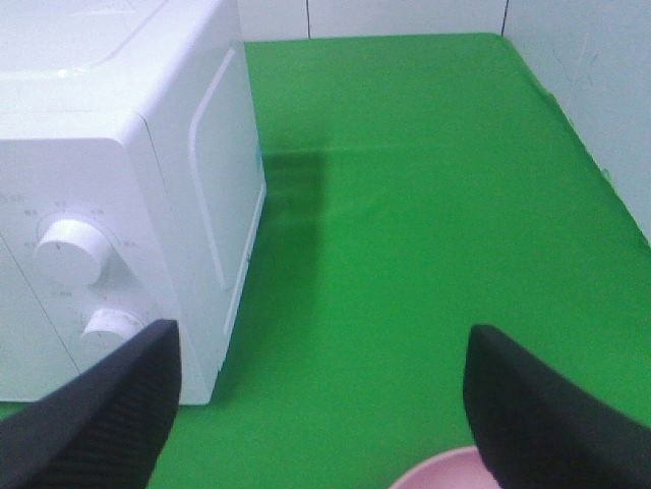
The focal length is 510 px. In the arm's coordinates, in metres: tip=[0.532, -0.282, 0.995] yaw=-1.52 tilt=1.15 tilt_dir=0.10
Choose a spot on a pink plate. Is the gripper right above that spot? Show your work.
Pink plate: at (455, 469)
Spot straight below the gripper: below the image
Error right in the image ~ 0.069 m
Error up in the image ~ 0.066 m
Image right, in the arm's axes = (cos(yaw), sin(yaw)) = (cos(-1.52), sin(-1.52)) = (0.051, -0.999)
Image up, in the arm's axes = (-sin(yaw), cos(yaw)) = (0.999, 0.051)
Move = error right * image right + error up * image up = 0.069 * (0.051, -0.999) + 0.066 * (0.999, 0.051) = (0.069, -0.066) m
Target = tip + move = (0.532, -0.282) + (0.069, -0.066) = (0.601, -0.348) m
Length of the move = sqrt(0.069**2 + (-0.066)**2) = 0.095 m
Lined up (within 0.02 m)? 0.095 >= 0.02, so no
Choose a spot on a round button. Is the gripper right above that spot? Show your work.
Round button: at (73, 250)
Spot straight below the gripper: below the image
Error right in the image ~ -0.146 m
Error up in the image ~ 0.129 m
Image right, in the arm's axes = (cos(yaw), sin(yaw)) = (cos(-1.52), sin(-1.52)) = (0.051, -0.999)
Image up, in the arm's axes = (-sin(yaw), cos(yaw)) = (0.999, 0.051)
Move = error right * image right + error up * image up = -0.146 * (0.051, -0.999) + 0.129 * (0.999, 0.051) = (0.121, 0.152) m
Target = tip + move = (0.532, -0.282) + (0.121, 0.152) = (0.653, -0.130) m
Length of the move = sqrt(0.121**2 + 0.152**2) = 0.194 m
Lined up (within 0.02 m)? 0.194 >= 0.02, so no
